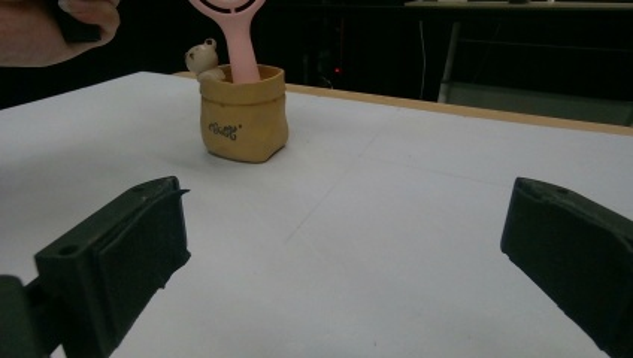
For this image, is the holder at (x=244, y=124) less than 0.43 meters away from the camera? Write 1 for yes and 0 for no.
1
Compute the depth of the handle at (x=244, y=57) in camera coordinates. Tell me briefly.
0.279 meters, roughly.
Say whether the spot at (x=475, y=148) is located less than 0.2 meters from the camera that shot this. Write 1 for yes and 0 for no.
0
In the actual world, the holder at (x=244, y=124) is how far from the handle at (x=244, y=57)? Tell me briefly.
Straight line: 0.057 meters.
